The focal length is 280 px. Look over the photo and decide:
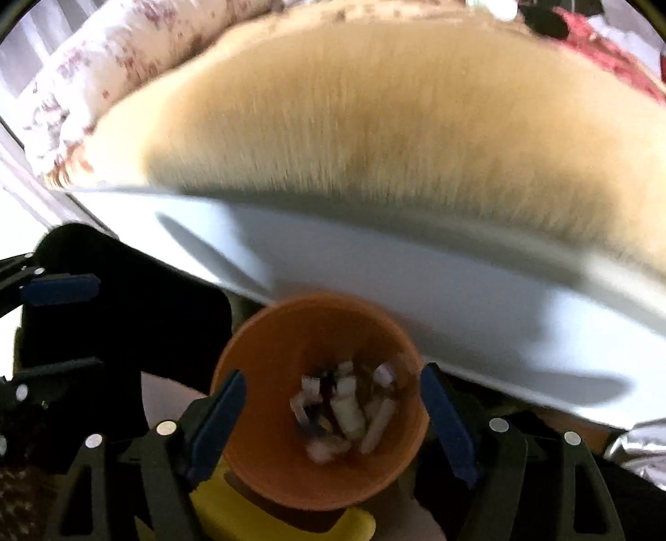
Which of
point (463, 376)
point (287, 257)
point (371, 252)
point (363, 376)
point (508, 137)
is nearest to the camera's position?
point (508, 137)

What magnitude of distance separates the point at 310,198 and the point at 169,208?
10.86 inches

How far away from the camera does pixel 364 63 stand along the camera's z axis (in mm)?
82

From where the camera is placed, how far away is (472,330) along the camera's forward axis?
24.9 centimetres

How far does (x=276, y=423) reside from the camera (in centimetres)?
38.7

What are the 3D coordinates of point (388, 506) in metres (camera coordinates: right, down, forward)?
(0.109, 0.447, 0.384)

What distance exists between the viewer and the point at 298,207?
14.7 centimetres

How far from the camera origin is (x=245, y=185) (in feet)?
0.469

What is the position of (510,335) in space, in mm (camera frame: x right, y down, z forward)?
(166, 57, 217)

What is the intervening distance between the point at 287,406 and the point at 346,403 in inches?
4.03

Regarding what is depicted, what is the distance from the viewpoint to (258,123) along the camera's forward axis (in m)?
0.110

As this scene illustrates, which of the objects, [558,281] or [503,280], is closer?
[558,281]

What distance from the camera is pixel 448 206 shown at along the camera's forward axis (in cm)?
9.8

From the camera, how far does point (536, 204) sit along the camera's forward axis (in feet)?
0.240

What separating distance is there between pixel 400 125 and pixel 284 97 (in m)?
0.051

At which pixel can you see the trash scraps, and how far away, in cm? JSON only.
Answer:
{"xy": [345, 409], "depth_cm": 43.0}

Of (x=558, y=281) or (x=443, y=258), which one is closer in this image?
(x=558, y=281)

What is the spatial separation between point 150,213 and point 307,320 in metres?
0.286
